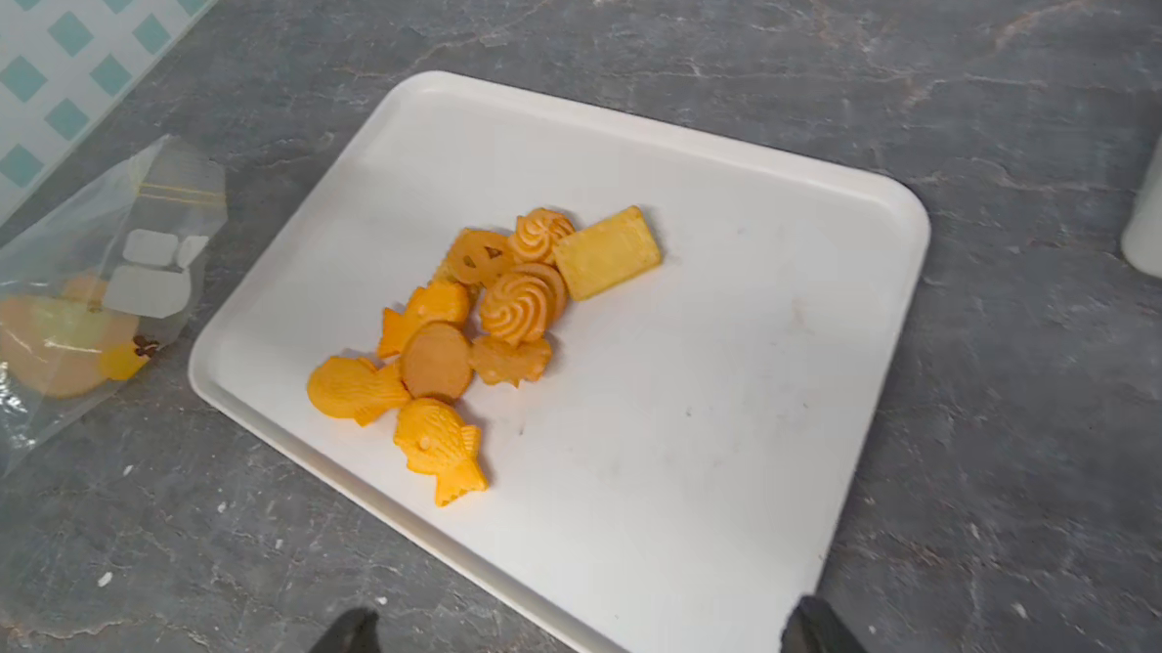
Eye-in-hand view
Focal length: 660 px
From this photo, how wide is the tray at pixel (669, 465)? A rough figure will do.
28 cm
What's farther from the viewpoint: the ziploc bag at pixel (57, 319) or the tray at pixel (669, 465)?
The ziploc bag
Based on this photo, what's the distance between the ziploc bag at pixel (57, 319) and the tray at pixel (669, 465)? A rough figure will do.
36 cm
